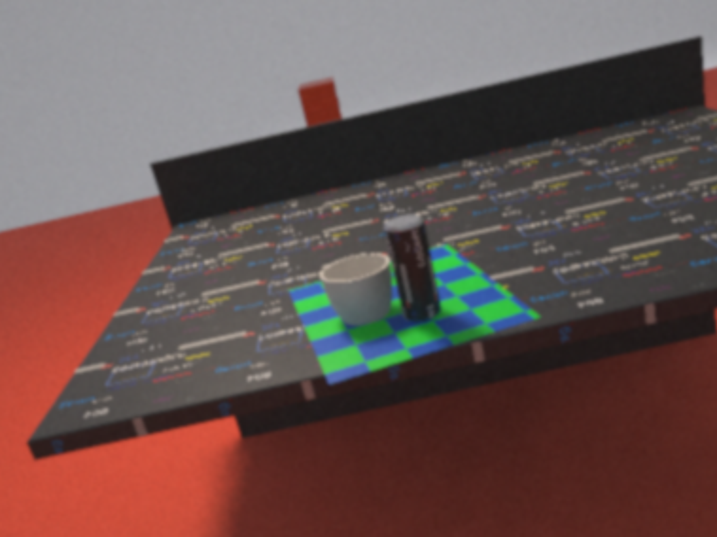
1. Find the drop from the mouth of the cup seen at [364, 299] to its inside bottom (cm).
~7cm
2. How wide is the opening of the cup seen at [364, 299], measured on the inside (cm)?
~9cm
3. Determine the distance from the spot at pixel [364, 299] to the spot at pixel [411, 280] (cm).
~7cm
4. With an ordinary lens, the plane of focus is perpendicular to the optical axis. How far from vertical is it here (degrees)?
~19 degrees
